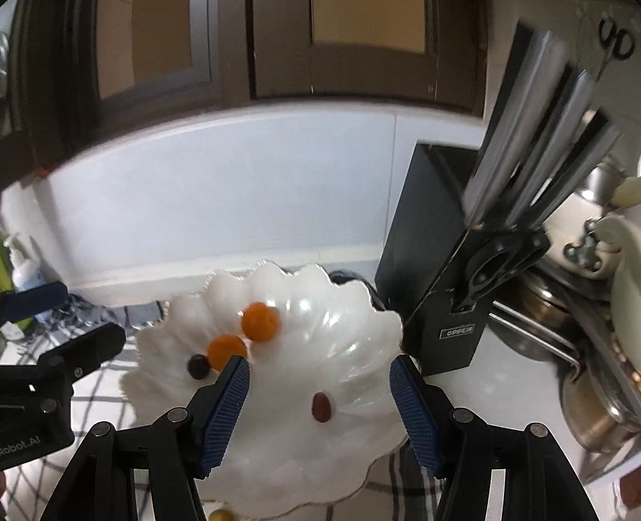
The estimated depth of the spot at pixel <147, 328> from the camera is 0.263 metres.
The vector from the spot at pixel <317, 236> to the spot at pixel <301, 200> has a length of 0.061 metres.
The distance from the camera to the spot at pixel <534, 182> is 0.137 metres.
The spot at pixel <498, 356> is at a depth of 0.301 metres.
